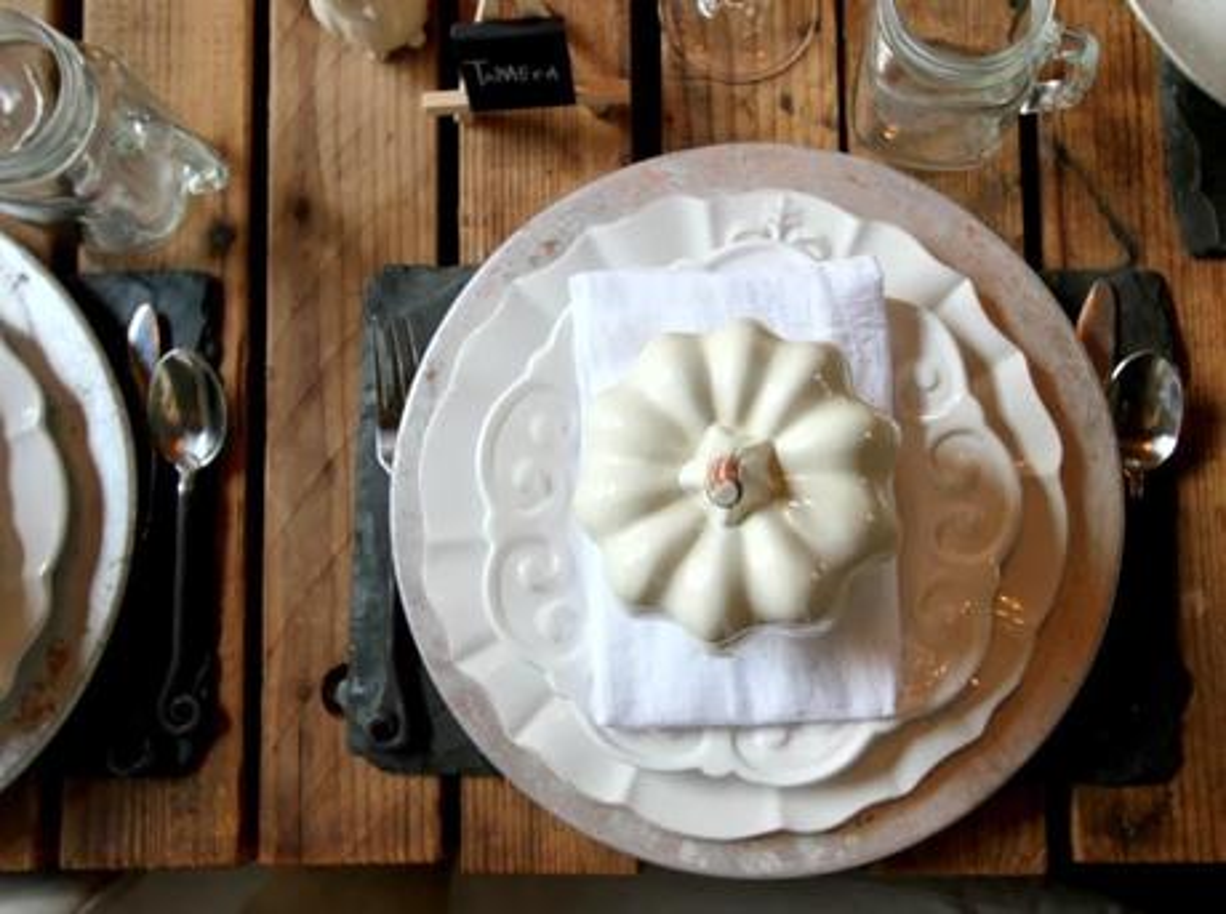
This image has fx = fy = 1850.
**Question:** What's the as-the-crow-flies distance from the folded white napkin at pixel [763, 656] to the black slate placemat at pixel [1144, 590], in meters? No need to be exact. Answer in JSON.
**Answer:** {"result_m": 0.20}

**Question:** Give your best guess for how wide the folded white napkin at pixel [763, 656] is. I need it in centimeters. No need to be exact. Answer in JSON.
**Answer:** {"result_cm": 14}

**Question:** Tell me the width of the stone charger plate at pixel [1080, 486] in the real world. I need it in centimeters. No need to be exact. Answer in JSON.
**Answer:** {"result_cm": 33}

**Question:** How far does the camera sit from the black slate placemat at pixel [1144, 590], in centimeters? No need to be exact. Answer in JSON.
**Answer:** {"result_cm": 87}

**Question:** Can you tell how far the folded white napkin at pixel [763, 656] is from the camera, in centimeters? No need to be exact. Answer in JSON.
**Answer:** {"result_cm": 79}

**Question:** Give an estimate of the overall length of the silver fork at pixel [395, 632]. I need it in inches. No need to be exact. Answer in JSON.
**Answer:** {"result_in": 8}

